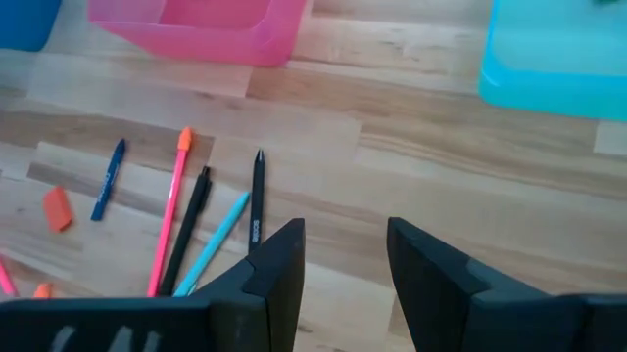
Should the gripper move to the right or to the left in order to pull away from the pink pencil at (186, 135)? right
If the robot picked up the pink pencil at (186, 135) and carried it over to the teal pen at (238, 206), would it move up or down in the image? down
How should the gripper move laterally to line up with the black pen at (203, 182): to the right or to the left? left
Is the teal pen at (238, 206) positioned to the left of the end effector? yes
